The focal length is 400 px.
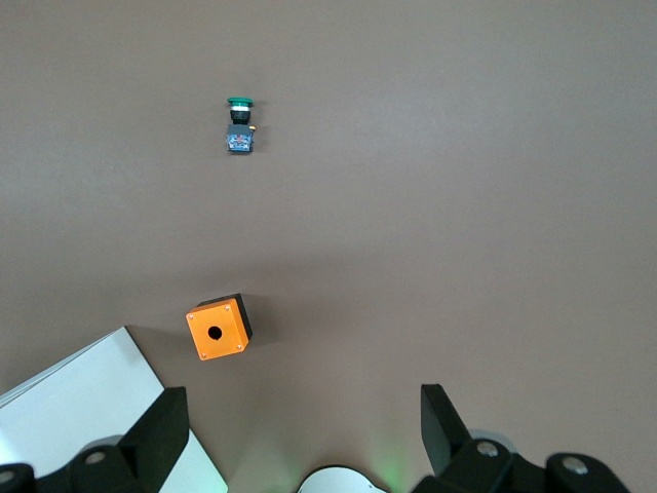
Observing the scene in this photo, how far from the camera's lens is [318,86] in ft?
1.97

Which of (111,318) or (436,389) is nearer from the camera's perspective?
(436,389)

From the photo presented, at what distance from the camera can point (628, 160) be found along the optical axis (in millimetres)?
603

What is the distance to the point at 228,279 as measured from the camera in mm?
657

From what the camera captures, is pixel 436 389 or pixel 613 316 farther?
pixel 613 316

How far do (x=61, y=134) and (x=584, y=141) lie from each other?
0.82 meters

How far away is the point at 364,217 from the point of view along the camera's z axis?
63.2 cm

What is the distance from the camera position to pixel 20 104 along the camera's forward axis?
2.034 feet

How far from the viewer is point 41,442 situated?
17.09 inches

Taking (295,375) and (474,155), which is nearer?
(474,155)

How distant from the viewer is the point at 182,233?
2.120ft

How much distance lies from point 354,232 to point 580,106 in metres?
0.39

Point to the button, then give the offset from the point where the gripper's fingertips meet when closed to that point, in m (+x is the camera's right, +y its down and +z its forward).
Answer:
[238, 123], offset (-0.130, -0.249, 0.441)

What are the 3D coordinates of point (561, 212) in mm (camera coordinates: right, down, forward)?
(362, -57, 620)

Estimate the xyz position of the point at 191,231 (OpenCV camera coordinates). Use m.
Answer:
(-0.227, -0.027, 0.645)

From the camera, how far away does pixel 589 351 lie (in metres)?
0.66

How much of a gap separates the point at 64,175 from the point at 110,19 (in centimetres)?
25.2

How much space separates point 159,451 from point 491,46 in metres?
0.65
